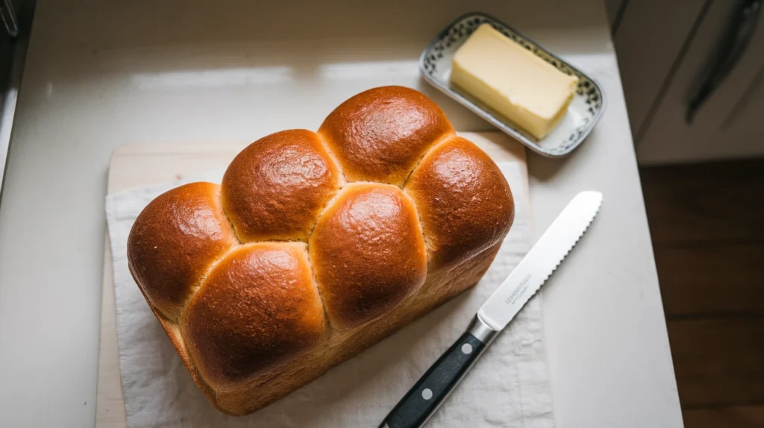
### longest dimension the block of butter seen at (513, 80)
Measure in m.
0.094 m

### the depth at the wooden cutting board seen at (175, 168) in m?
0.654 m

